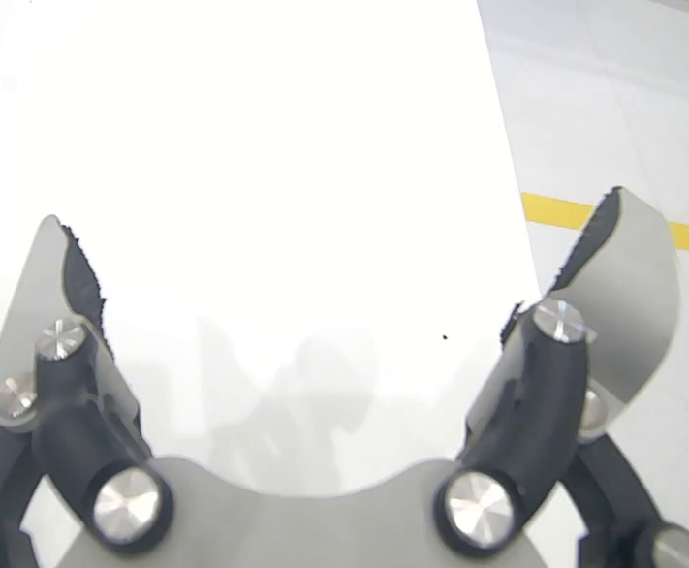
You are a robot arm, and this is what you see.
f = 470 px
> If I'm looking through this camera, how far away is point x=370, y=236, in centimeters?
About 25.6 centimeters from the camera.
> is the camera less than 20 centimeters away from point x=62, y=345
Yes.
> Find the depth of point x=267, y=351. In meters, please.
I'd say 0.219 meters.
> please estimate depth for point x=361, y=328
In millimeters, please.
235 millimeters, roughly.
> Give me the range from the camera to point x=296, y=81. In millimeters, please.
Approximately 288 millimeters.
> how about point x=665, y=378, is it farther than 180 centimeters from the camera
No.
